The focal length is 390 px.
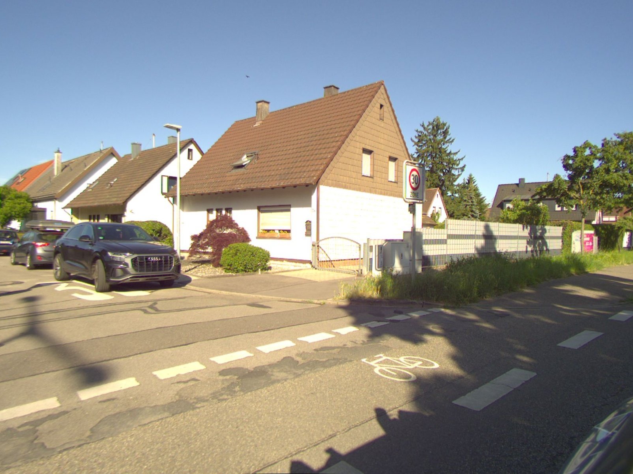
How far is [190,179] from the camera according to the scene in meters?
20.5

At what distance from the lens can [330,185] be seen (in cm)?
1489

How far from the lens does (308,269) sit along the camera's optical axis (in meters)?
13.8

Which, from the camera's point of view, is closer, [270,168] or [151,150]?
[270,168]

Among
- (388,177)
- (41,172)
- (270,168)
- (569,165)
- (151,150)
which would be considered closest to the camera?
(270,168)

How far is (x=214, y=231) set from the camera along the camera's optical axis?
14954 mm

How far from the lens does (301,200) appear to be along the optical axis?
51.4 ft

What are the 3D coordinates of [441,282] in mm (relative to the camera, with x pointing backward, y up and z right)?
(-9331, -1014, 2892)

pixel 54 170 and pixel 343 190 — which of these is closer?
pixel 343 190

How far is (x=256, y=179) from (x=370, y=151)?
512 cm

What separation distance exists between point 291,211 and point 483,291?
8.35 m

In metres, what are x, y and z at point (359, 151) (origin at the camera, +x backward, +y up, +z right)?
(-16.35, 3.41, 1.75)

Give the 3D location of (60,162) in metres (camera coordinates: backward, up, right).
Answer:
(-41.57, 7.86, -28.25)

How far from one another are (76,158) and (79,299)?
1670 inches

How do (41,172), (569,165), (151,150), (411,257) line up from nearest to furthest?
(411,257) < (569,165) < (151,150) < (41,172)

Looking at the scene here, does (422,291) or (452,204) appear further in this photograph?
(452,204)

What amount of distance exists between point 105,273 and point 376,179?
467 inches

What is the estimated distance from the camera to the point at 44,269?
13.8m

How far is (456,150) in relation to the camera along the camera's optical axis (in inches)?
2956

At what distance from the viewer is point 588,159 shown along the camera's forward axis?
61.8ft

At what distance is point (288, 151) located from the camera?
1693 centimetres

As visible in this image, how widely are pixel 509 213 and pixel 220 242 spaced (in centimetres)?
1797

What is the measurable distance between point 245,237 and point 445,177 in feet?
212
